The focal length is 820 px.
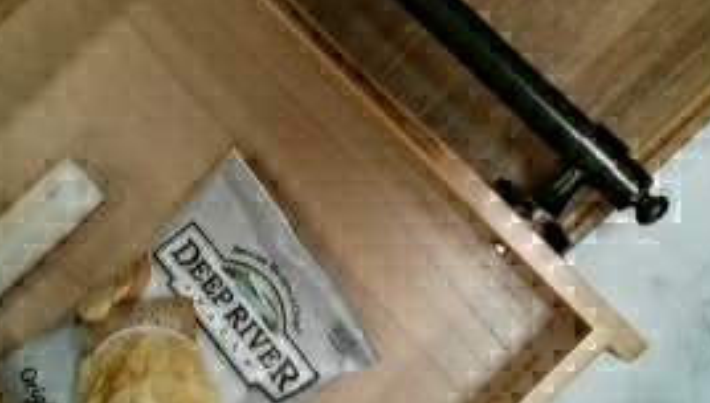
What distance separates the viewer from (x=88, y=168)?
0.45 m

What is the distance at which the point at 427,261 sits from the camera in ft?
1.42

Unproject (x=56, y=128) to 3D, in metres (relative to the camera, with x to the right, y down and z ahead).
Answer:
(-0.166, -0.041, 0.452)

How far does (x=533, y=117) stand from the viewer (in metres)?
0.38

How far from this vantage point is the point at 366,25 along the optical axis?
456 mm

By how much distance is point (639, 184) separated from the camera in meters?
0.37

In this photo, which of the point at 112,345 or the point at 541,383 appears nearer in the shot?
the point at 541,383

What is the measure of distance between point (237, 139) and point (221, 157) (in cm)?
1.3

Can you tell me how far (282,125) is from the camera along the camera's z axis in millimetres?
442

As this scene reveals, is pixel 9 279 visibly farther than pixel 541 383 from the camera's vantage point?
Yes

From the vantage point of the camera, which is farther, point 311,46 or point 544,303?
point 544,303

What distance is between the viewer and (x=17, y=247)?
414 millimetres

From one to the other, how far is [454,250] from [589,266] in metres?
0.08

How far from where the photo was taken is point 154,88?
17.66 inches

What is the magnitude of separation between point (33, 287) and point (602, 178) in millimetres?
303

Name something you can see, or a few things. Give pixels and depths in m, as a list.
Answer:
- drawer (168,49): 0.449 m
- handle (509,88): 0.377 m
- pale stick (9,247): 0.414 m

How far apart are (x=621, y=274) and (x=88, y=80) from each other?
311 mm

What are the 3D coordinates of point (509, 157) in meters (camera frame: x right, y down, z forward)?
(0.084, -0.024, 0.445)
